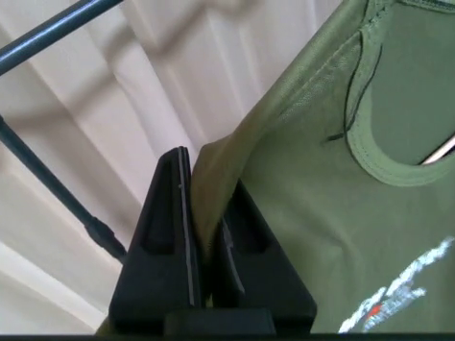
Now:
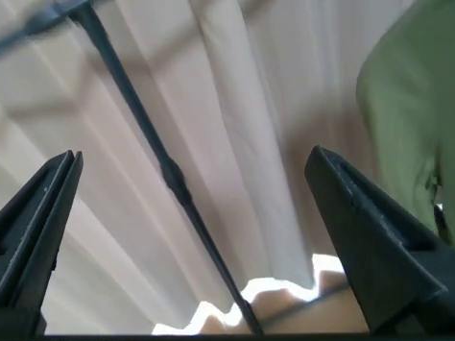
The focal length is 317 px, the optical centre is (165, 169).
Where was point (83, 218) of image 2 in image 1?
[24, 267]
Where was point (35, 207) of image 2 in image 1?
on the gripper
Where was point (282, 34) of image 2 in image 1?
[198, 70]
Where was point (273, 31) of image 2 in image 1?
[188, 69]
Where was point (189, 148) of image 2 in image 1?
[126, 182]
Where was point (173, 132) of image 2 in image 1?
[105, 170]
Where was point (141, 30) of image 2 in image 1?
[54, 79]
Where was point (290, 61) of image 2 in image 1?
[210, 95]
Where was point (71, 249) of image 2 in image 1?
[18, 294]
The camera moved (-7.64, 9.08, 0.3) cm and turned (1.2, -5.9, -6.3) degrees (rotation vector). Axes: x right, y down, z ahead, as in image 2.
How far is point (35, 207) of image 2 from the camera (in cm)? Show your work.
In image 1: it moves with the camera, so can't triangulate
Depth ≈ 11.9 cm
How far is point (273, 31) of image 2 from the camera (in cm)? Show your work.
In image 1: (188, 69)
Lens distortion: small
Corrected for the turn = (188, 69) rotated by (-1.2, 5.9, 6.3) degrees = (232, 80)
Parallax in y = 80 − 31 = 49 px
Pixels from centre = 80 − 169 = -89 px
Depth = (focal length × move down − pixels from centre × move ahead) / parallax = (317 × 9.08 − (-89) × 0.3) / 49 = (2878.36 − (-26.7)) / 49 = 2905.06 / 49 = 59.3 cm
